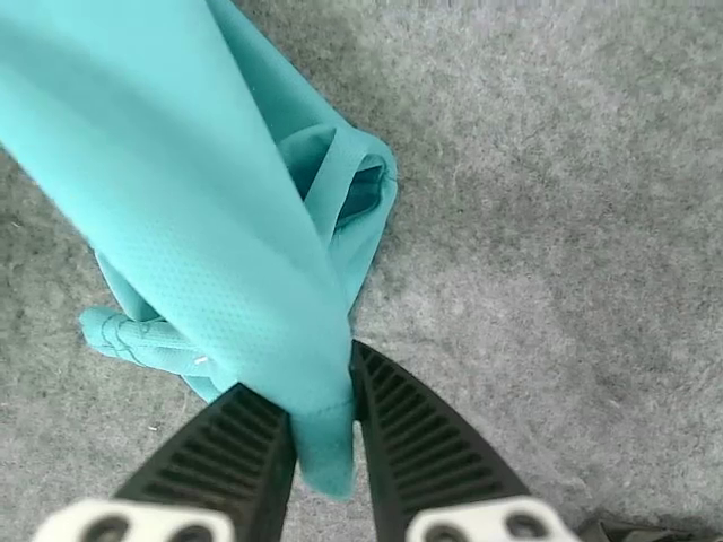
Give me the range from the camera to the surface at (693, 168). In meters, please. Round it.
0.22 m
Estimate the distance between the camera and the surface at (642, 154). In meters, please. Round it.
0.22 m
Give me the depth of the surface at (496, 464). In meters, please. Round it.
0.09 m
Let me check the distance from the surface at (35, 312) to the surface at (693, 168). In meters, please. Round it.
0.29 m
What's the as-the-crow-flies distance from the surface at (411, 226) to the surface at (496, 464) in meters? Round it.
0.14 m
